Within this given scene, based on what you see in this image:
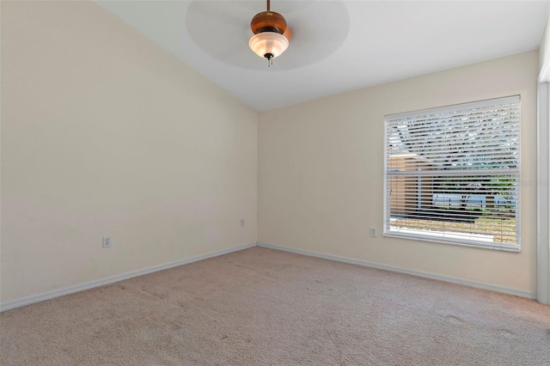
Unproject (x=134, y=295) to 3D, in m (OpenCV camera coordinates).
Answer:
(-1.34, 1.07, 2.59)

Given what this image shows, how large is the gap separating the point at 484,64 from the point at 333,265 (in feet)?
9.20

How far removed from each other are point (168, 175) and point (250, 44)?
198cm

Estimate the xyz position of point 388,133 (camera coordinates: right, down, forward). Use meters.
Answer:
(1.44, -0.63, 3.43)

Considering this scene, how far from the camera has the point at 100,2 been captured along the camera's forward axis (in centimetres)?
279

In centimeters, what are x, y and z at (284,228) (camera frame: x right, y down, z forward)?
(16, 73, 435)

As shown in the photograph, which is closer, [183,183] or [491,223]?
[491,223]

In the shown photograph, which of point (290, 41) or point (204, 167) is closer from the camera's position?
point (290, 41)

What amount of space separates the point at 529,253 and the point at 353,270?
170cm

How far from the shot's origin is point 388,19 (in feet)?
7.84

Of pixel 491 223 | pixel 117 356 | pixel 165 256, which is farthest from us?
pixel 165 256

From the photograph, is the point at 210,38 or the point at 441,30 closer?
the point at 441,30

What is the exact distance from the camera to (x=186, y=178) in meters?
3.67

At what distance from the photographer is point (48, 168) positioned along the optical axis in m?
2.50

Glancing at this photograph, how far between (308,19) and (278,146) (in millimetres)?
2185

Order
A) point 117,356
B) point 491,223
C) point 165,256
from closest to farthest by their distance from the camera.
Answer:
point 117,356 → point 491,223 → point 165,256

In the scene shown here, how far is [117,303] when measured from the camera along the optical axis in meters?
2.39

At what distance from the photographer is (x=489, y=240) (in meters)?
2.78

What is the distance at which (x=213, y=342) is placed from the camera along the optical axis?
5.96 ft

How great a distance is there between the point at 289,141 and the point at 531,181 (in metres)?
2.88

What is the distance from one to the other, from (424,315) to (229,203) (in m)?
2.92

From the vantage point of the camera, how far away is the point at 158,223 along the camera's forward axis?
3357 mm

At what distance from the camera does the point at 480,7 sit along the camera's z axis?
215 centimetres
